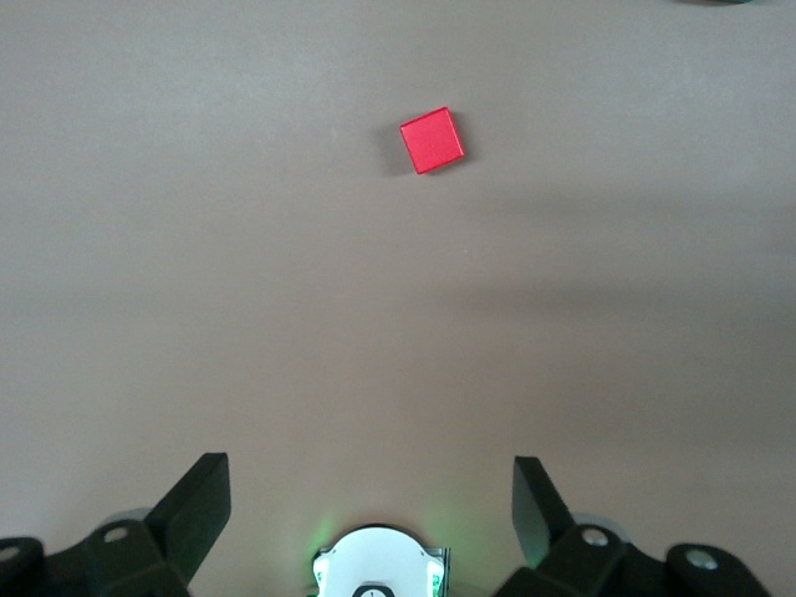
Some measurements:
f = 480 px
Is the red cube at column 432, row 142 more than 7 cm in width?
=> Nope.
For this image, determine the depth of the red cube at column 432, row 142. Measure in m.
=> About 0.466 m.
